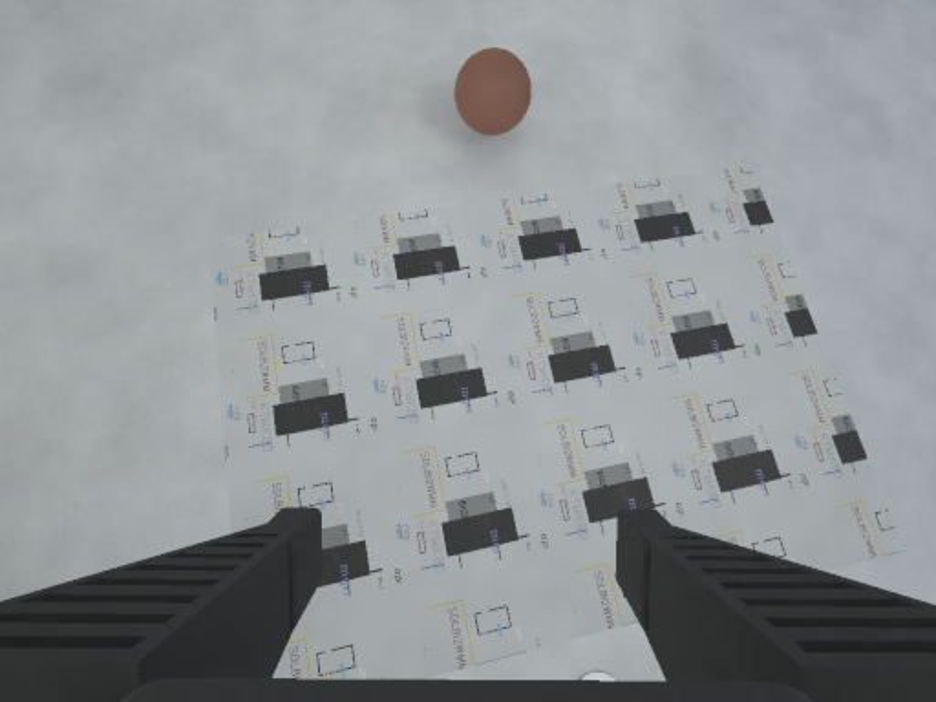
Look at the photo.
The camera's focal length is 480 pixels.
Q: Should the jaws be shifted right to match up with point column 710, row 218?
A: yes
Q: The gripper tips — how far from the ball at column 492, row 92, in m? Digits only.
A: 0.208
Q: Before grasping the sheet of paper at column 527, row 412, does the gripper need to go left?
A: no
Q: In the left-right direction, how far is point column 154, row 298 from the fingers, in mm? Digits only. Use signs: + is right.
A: -148
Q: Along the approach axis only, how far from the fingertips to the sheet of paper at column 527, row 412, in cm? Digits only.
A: 11.7
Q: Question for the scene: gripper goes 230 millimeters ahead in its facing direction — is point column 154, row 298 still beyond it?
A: no
